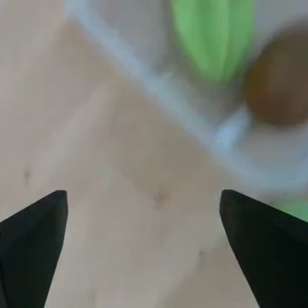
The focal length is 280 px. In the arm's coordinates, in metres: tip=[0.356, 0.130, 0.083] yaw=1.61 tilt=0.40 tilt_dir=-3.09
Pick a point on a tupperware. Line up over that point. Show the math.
Tupperware: pixel (256, 146)
Going straight down, the gripper lands at: (136, 189)
Gap right in the image ≈ 0.085 m
Gap up in the image ≈ 0.030 m
Image right, in the arm's axes = (cos(yaw), sin(yaw)) = (cos(1.61), sin(1.61)) = (-0.039, 0.999)
Image up, in the arm's axes = (-sin(yaw), cos(yaw)) = (-0.999, -0.039)
Move = gap right × image right + gap up × image up = 0.085 × (-0.039, 0.999) + 0.030 × (-0.999, -0.039) = (-0.033, 0.084) m
Goal = tip + move = (0.356, 0.130) + (-0.033, 0.084) = (0.323, 0.214) m
Distance to move = √((-0.033)² + 0.084²) = 0.090 m
Already lined up (within 0.02 m)? 0.090 ≥ 0.02, so no
